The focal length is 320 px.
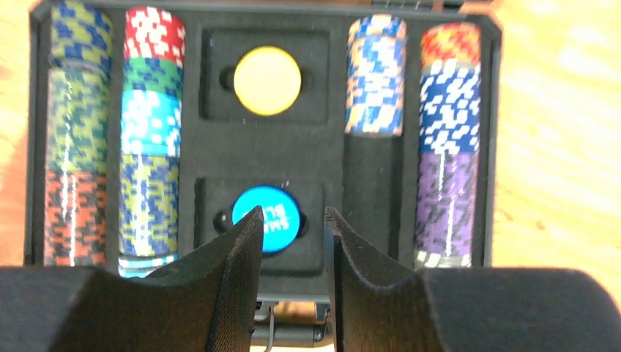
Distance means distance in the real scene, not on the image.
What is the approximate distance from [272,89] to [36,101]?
0.167 m

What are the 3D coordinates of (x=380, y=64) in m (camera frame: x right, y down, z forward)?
(0.047, -0.071, 0.202)

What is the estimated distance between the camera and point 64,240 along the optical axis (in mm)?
206

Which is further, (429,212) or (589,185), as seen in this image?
(589,185)

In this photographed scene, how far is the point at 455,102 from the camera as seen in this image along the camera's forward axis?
20.3 centimetres

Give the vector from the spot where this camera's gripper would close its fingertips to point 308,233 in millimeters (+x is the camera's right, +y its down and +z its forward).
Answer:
(7, 24, 84)

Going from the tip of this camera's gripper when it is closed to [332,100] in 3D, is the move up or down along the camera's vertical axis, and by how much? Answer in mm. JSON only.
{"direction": "up", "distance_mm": 71}

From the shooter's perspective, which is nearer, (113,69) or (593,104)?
(113,69)

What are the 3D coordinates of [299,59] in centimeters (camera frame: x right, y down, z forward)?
(-0.6, -8.5, 23.4)

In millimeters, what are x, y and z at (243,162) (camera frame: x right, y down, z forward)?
(-45, -8, 219)

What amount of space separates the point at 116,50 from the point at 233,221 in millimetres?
146

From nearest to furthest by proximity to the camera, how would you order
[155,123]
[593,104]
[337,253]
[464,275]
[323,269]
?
[464,275], [337,253], [155,123], [323,269], [593,104]

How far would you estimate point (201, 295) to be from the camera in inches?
2.22

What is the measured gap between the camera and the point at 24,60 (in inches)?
10.66

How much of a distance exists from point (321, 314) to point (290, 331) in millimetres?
43

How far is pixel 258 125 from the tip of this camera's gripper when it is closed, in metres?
0.092

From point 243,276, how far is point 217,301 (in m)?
0.024

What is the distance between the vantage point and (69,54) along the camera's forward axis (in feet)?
0.672

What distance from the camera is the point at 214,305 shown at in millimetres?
67

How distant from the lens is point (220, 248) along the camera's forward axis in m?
0.093

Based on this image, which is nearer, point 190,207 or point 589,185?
point 190,207

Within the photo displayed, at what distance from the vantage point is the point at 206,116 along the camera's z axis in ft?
0.752

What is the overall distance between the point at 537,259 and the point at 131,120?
34.2 cm

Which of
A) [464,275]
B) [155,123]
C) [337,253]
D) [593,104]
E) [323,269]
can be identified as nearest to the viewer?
[464,275]

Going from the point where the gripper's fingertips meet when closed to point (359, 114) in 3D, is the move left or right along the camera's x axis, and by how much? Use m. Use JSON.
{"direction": "right", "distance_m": 0.040}

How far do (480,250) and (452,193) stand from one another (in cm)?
5.2

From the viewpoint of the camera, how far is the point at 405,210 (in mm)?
220
